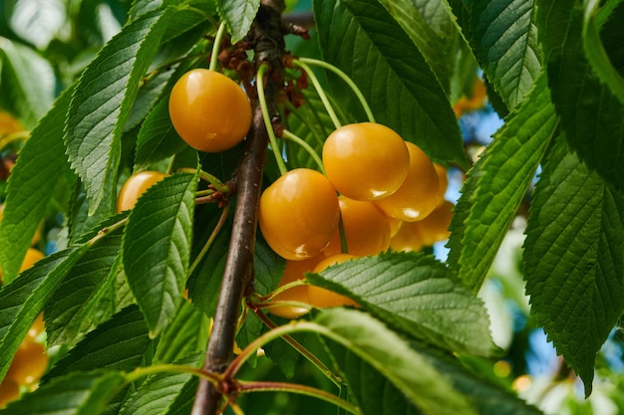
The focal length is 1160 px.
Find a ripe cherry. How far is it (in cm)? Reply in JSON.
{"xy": [299, 214], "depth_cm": 30.0}
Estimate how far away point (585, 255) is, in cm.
30.9
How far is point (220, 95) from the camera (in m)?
0.318
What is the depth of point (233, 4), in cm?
31.1
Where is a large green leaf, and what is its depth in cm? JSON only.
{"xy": [500, 185], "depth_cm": 28.4}
